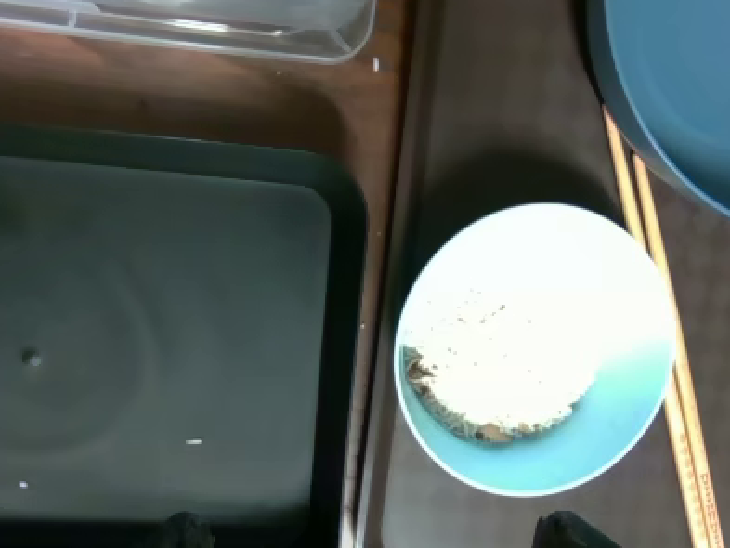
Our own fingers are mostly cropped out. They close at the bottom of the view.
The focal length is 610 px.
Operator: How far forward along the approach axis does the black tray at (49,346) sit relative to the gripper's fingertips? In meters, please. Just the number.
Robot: 0.16
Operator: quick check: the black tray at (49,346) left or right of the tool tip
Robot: left
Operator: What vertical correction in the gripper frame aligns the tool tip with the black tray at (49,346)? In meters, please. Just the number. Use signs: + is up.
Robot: -0.05
